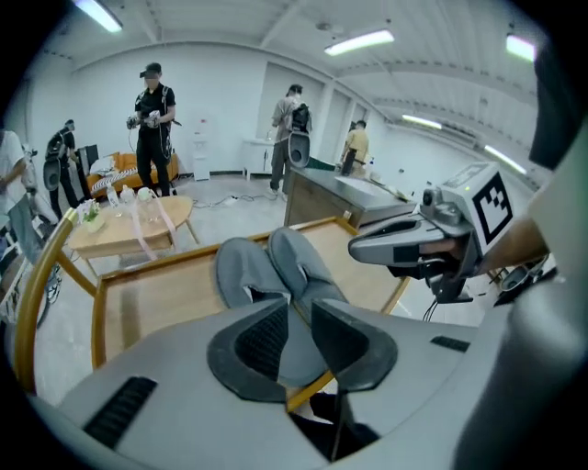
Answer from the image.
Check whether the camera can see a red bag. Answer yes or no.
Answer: No
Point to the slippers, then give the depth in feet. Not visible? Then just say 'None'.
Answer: (276, 262), 0.8 feet
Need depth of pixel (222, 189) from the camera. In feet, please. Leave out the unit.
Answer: 6.8
